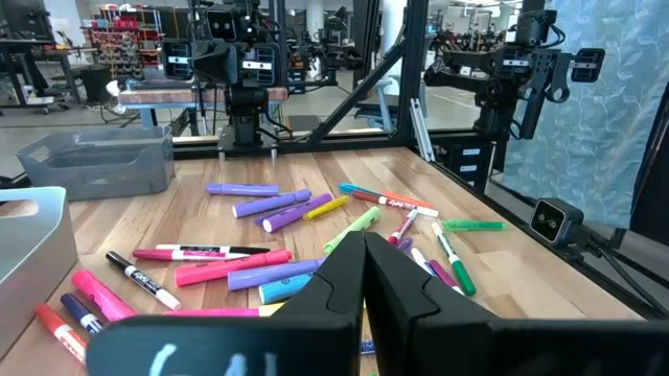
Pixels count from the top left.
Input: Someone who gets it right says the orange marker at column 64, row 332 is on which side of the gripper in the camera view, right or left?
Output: left
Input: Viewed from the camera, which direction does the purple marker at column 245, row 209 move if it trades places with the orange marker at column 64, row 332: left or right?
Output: left
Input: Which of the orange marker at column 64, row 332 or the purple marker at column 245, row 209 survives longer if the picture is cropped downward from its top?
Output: the orange marker
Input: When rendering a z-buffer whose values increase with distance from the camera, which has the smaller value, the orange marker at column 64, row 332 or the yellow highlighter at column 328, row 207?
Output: the orange marker
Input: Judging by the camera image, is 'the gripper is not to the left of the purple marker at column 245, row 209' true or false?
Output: true
